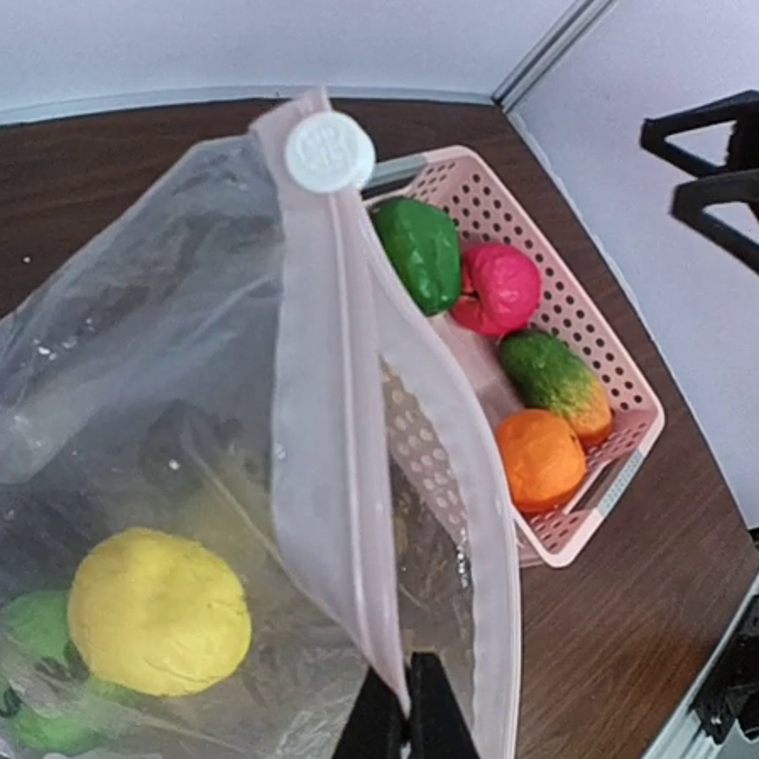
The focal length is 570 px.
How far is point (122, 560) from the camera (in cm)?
19.3
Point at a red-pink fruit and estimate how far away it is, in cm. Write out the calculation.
Location: (499, 279)
Opposite edges: (489, 335), (506, 245)
Apparent size = √((506 − 489)² + (335 − 245)²) = 92 px
True size ≈ 7.5 cm
Depth = focal length × true size ÷ apparent size = 570 × 7.5 ÷ 92 = 46.5 cm
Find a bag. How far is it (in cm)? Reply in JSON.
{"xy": [87, 433], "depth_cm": 28.2}
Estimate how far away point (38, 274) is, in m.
0.319
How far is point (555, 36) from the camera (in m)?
0.640
